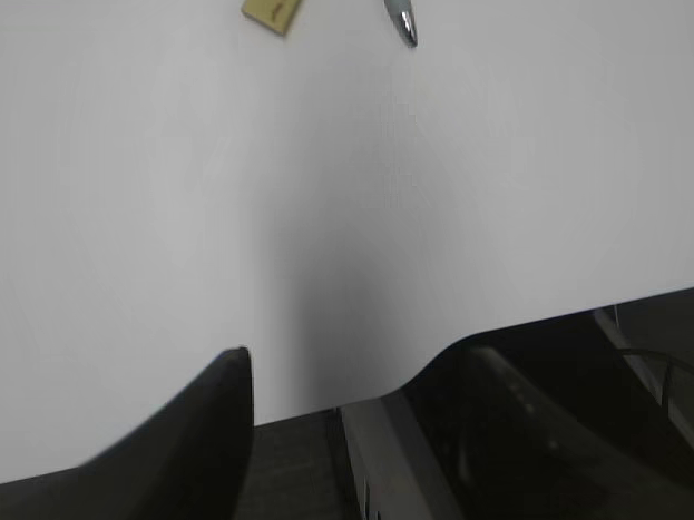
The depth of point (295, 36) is 26.1 centimeters.
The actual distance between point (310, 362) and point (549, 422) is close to 21.9 centimeters.
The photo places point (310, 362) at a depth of 29.8 centimeters.
